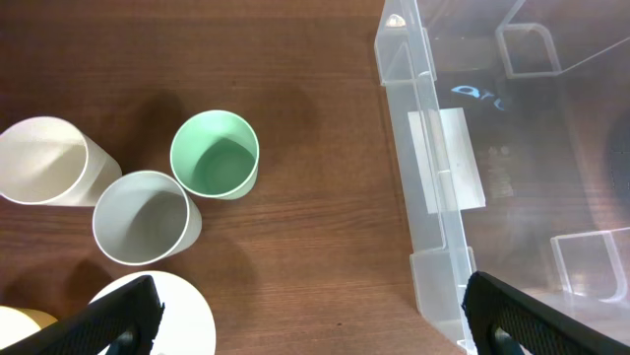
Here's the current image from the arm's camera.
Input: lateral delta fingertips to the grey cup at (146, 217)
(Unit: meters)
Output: 0.175 m to the left
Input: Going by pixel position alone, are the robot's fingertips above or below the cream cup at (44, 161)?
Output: below
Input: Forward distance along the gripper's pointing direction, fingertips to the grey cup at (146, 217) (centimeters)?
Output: approx. 20.5 cm
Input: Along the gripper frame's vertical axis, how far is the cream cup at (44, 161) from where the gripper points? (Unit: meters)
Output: 0.046 m down
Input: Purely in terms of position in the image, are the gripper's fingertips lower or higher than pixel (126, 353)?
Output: higher
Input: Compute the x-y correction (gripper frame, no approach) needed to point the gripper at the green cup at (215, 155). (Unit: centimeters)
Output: 11.2 cm to the left, 6.0 cm down
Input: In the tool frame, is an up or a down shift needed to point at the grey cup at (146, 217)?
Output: down
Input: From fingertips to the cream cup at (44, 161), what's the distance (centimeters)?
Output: approx. 33.6 cm
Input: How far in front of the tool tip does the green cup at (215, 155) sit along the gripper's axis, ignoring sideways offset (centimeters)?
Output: approx. 25.7 cm
